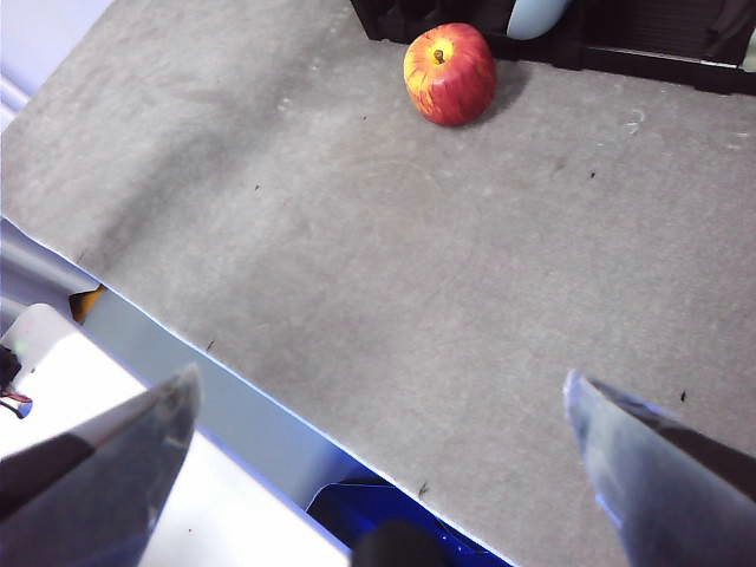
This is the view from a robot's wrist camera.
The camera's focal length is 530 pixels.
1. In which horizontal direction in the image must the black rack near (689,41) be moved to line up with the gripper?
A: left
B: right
A
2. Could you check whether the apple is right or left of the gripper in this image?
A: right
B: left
A
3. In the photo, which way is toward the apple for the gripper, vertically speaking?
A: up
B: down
A
